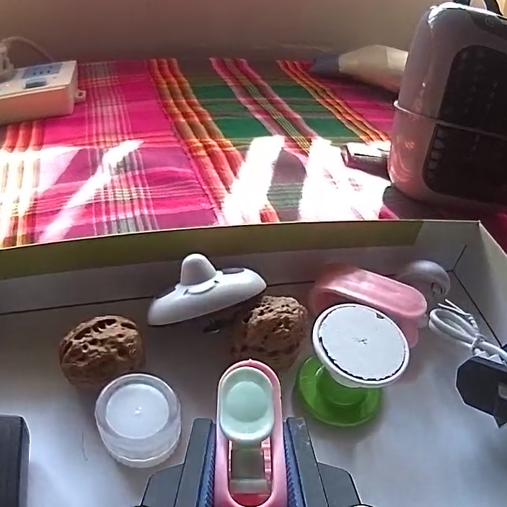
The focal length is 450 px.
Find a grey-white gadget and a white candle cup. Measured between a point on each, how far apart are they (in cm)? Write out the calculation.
Grey-white gadget: pixel (205, 290), depth ≈ 15.2 cm
White candle cup: pixel (138, 417), depth ≈ 13.2 cm
Gap in the image plane ≈ 4.4 cm
Depth gap = 15.2 - 13.2 = 2.0 cm
Straight-line distance = √(gap in the image plane² + depth gap²) = √(4.4² + 2.0²) = 4.8 cm
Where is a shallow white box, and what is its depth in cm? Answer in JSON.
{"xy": [478, 254], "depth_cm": 20.2}
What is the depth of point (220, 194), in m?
0.245
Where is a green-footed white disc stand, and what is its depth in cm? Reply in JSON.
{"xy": [357, 354], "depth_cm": 14.0}
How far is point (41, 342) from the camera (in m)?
0.164
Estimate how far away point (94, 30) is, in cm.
39.0
